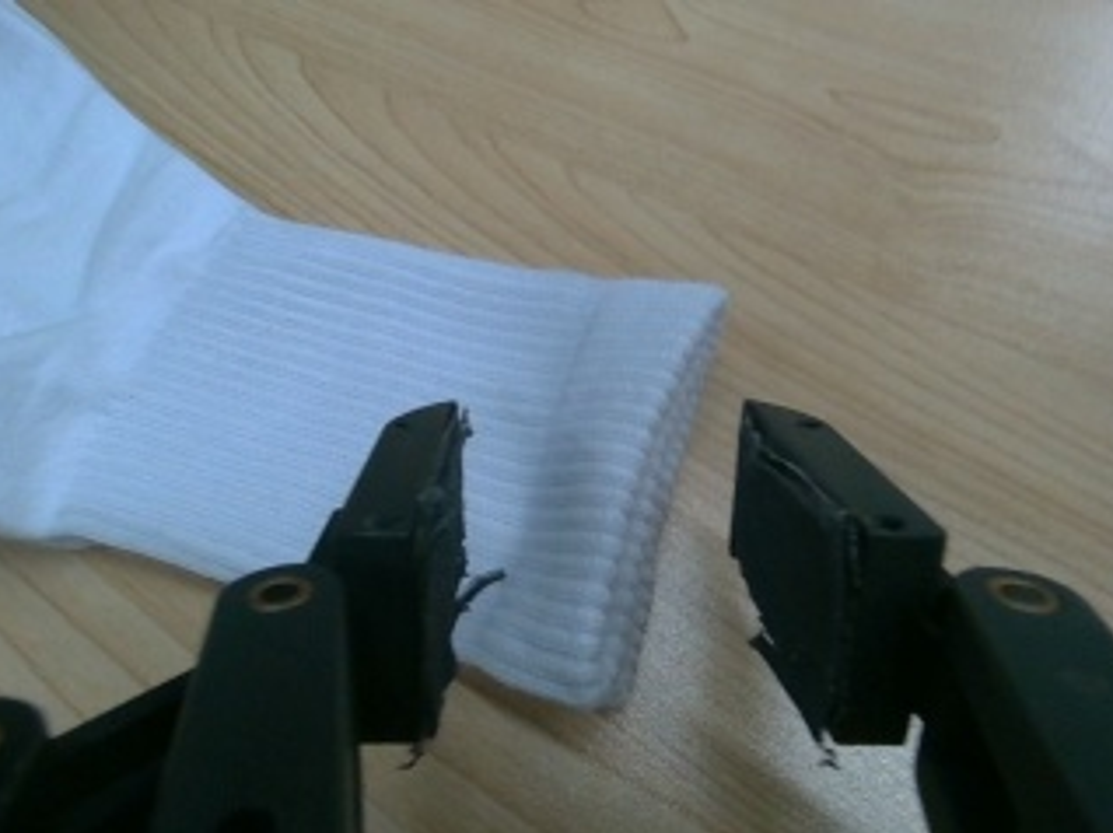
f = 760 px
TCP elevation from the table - 1 inch
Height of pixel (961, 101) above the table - 0 inches
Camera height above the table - 5 inches
